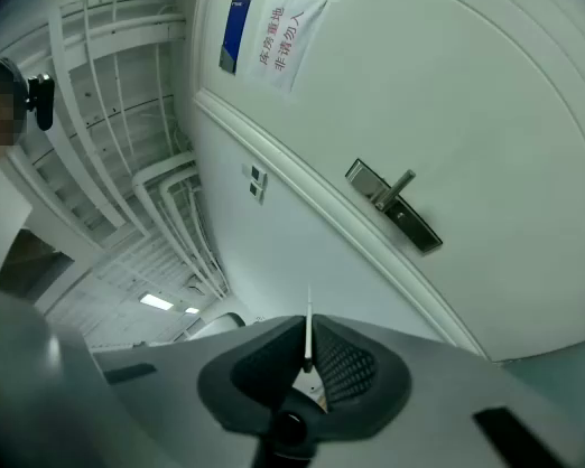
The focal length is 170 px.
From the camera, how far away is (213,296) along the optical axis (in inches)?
176.51

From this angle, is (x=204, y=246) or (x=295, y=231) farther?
(x=204, y=246)

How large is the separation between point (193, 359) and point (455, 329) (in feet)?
2.806

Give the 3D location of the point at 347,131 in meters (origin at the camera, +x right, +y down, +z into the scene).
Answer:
(0.142, -0.272, 0.389)

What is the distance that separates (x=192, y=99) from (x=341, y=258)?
118.3cm

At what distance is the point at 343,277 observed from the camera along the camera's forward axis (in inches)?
29.99

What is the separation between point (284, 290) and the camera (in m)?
1.465

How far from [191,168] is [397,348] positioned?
1634 millimetres

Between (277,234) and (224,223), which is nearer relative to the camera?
(277,234)

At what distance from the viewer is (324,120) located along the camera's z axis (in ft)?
1.354

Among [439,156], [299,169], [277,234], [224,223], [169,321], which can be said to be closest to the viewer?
[439,156]

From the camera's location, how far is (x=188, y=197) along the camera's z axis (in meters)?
1.676

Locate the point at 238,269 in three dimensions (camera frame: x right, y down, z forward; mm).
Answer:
(-748, 482, 2261)

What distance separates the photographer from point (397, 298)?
59.1cm

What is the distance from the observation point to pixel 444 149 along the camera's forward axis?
25.6cm

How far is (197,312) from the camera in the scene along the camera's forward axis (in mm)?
4488

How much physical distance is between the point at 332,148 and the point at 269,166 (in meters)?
0.278

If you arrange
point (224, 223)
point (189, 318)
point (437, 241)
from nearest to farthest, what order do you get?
1. point (437, 241)
2. point (224, 223)
3. point (189, 318)

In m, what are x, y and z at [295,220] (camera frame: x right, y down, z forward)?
(0.012, -0.064, 0.769)

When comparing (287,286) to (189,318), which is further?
(189,318)

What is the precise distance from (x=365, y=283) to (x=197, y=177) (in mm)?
1567

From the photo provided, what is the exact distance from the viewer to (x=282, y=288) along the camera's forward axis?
1446 millimetres

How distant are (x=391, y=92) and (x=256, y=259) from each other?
56.39 inches
